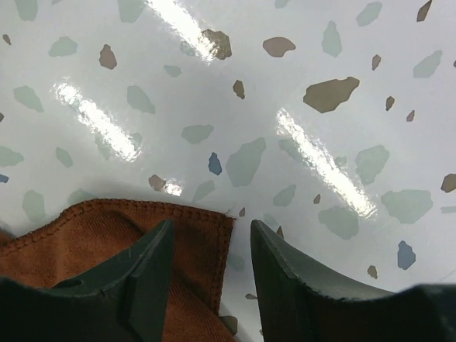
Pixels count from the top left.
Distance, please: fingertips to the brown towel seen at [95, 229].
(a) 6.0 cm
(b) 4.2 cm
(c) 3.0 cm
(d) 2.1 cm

(a)

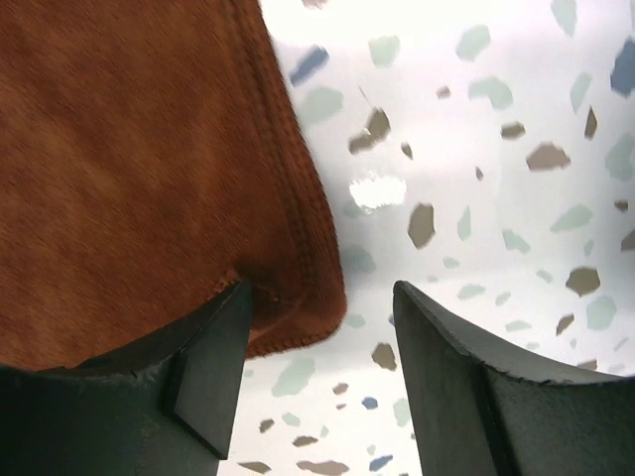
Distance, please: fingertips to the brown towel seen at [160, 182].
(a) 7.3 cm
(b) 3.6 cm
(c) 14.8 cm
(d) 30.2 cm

(a)

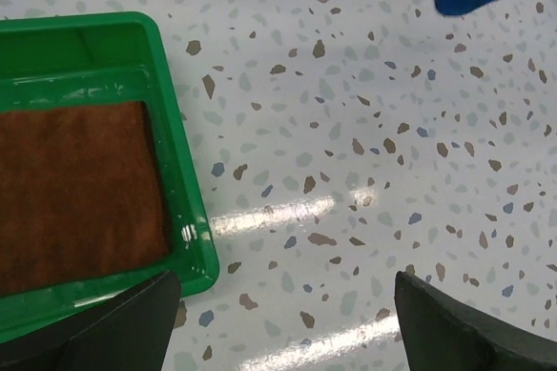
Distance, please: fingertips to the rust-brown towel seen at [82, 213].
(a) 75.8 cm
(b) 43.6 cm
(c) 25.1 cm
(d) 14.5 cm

(c)

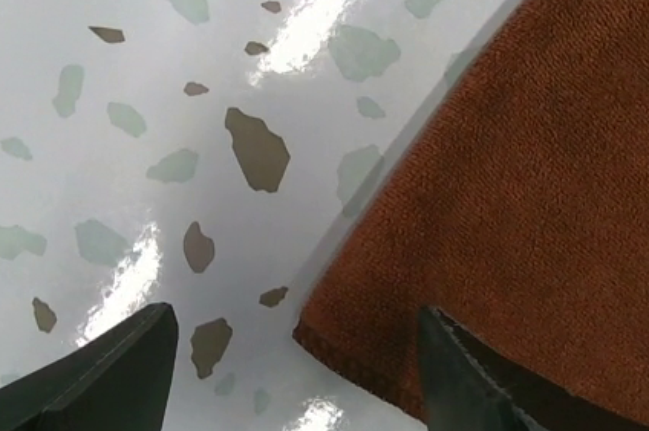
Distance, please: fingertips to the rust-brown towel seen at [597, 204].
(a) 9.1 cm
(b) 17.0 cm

(a)

